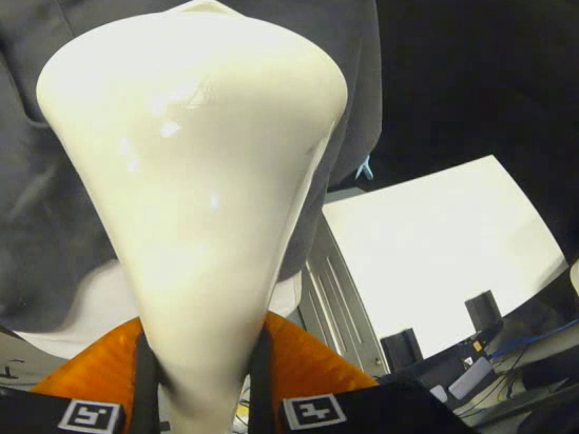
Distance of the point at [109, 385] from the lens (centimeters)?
8.6 cm

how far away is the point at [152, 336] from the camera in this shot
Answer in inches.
4.5 in

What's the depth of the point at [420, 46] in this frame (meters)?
0.817 m

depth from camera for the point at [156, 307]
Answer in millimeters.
109 mm

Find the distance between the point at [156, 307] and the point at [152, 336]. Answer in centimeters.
1.7 cm

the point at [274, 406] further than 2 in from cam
yes

